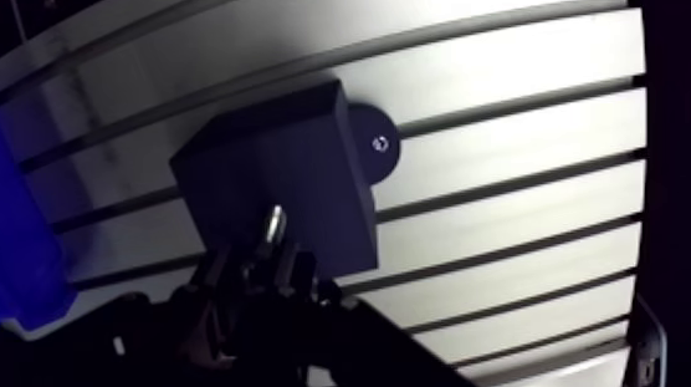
Of the spot at (588, 82) and the spot at (661, 368), the one in front from the camera's view is the spot at (588, 82).
The distance from the camera to the spot at (536, 376) comes out to 354 millimetres.
Depth-wise, the spot at (134, 161) exceeds the spot at (204, 184) by 69 millimetres.
Of the spot at (469, 233) and the spot at (282, 15), nearest the camera position is the spot at (282, 15).
